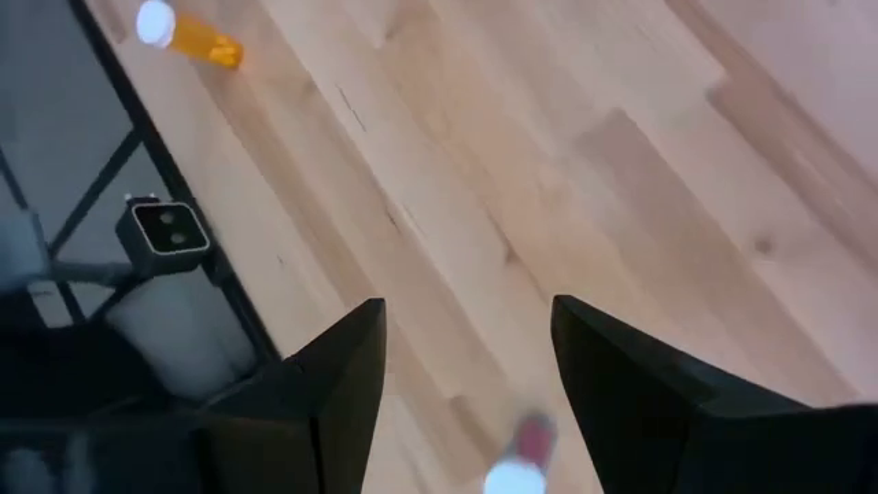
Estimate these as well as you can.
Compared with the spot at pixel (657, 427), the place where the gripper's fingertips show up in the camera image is higher.
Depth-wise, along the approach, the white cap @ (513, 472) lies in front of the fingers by 5 cm.
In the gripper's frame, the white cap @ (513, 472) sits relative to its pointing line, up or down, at 10 cm down.
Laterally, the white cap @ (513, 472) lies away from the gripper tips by 2 cm to the right.
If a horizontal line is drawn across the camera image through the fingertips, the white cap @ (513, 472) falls below it.
